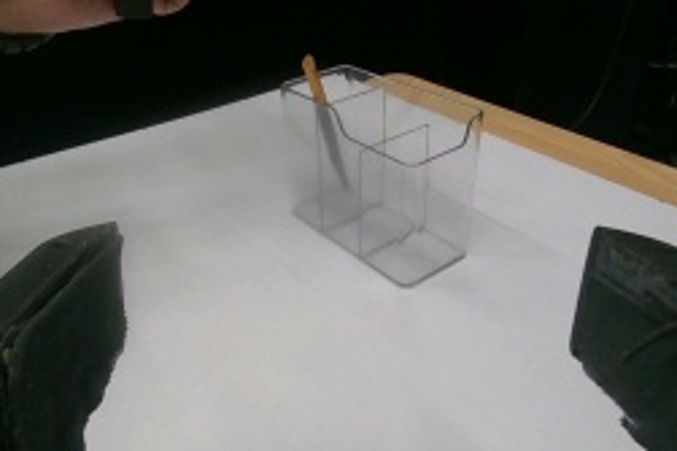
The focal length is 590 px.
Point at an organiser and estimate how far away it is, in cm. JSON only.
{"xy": [389, 133], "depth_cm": 39.9}
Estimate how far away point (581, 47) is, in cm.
135.2
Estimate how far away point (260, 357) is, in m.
0.326
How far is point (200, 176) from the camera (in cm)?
51.3
